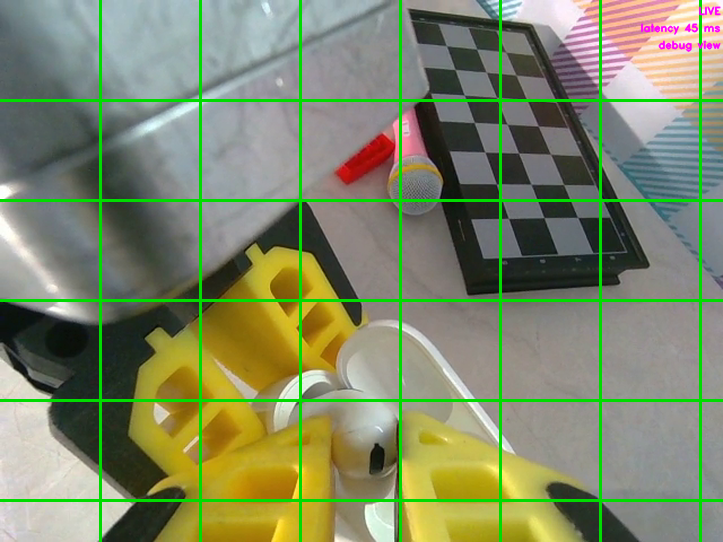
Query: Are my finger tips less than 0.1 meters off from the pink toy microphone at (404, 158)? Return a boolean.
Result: False
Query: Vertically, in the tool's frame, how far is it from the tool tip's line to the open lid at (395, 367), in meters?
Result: up by 0.009
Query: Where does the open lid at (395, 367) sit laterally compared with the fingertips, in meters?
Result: right by 0.007
